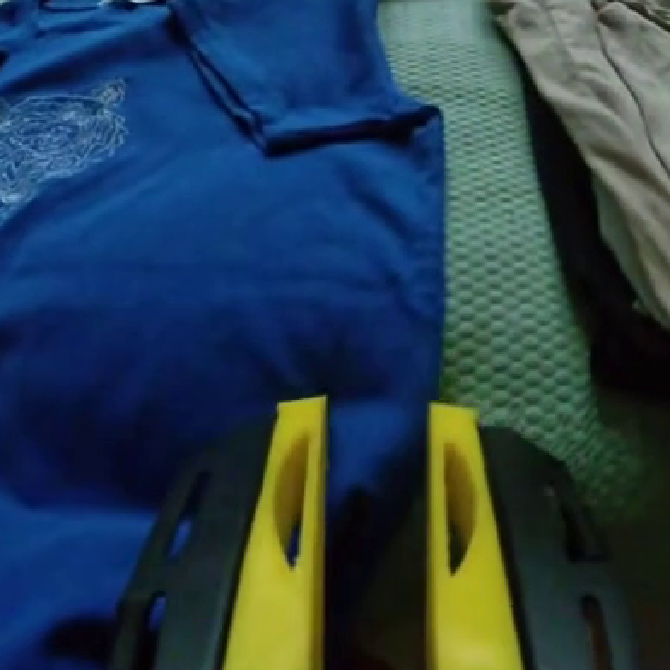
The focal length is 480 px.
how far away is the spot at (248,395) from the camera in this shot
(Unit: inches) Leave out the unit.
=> 8.0
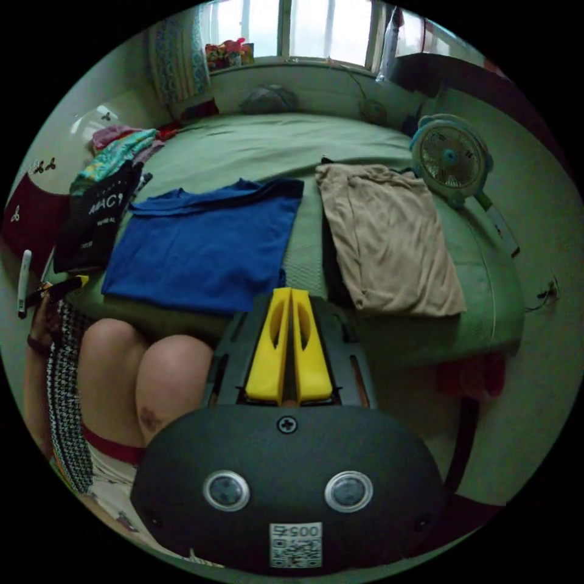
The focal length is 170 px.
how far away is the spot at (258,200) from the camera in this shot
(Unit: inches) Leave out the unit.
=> 14.8
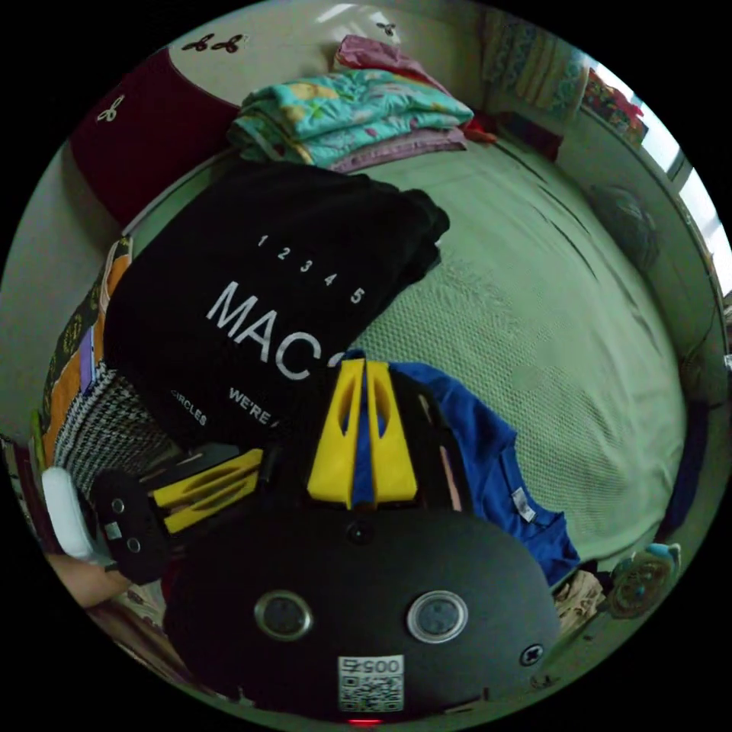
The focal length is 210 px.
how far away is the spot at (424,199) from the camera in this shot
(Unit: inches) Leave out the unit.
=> 6.7
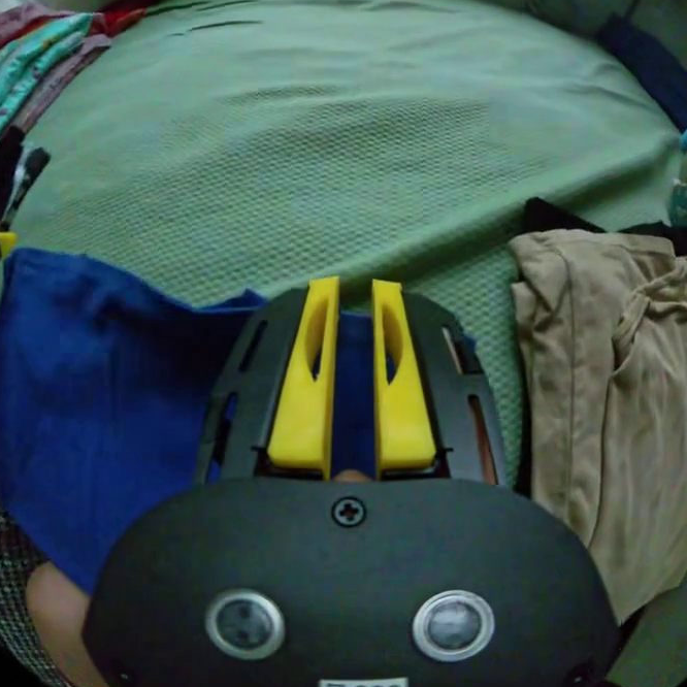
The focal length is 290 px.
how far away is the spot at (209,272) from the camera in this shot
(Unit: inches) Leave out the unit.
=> 9.3
